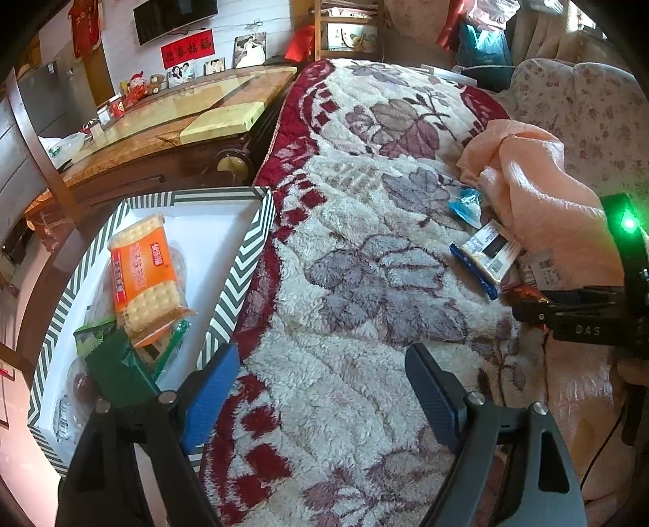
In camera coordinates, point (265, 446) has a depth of 15 cm.
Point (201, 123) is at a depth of 44 cm.
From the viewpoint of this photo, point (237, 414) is 16 cm away.
